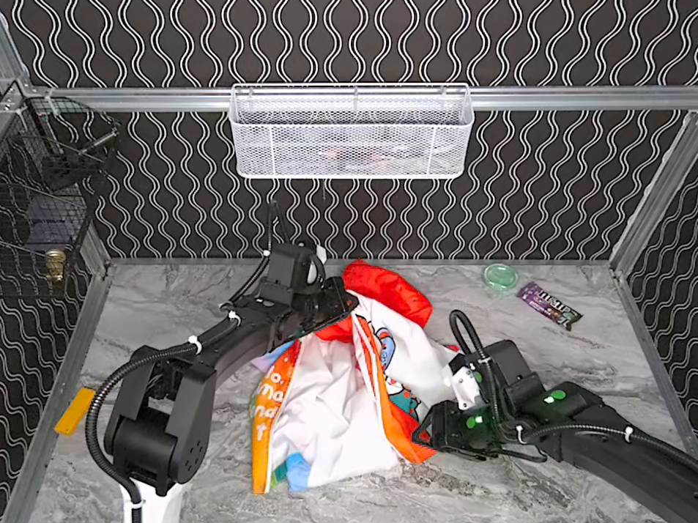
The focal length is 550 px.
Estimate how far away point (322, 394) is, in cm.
95.6
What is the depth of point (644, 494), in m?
0.603
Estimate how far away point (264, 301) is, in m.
0.771
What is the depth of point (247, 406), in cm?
99.0
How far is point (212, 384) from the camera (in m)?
0.566
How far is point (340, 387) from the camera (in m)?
0.952
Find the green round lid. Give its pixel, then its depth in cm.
(503, 280), 118.0 cm
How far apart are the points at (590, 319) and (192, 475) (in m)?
0.884
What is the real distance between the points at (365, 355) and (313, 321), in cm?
13.5
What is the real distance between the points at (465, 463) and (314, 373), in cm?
30.3
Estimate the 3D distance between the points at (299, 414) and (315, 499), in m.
0.146
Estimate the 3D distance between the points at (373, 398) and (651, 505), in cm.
43.3
